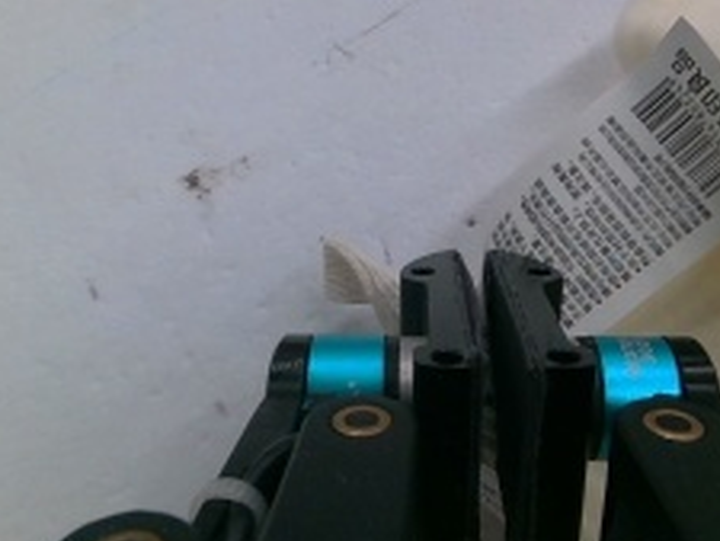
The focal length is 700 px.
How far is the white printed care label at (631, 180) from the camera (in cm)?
11.5
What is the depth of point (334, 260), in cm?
12.5
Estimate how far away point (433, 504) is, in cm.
8.2
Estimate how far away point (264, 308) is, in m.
0.122
